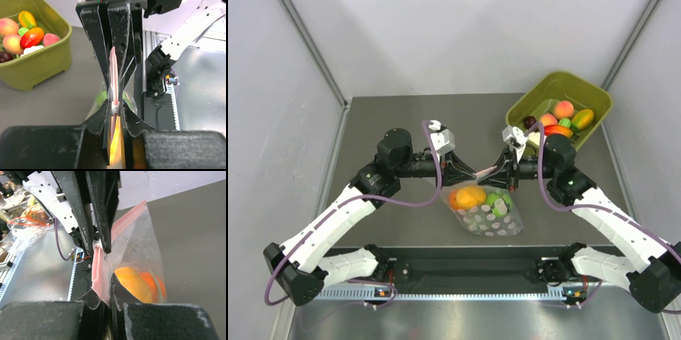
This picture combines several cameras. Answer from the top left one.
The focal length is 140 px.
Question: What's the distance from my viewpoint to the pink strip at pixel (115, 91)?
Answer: About 14.8 centimeters.

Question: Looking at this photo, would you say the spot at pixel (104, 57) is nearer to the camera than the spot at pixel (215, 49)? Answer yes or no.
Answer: Yes.

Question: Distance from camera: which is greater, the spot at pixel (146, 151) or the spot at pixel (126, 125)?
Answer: The spot at pixel (126, 125).

